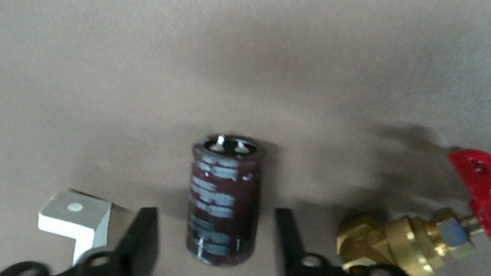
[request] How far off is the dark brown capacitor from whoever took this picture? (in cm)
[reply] 14.5
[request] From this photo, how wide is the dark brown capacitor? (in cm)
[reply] 2.8
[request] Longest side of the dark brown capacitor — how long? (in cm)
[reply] 5.3
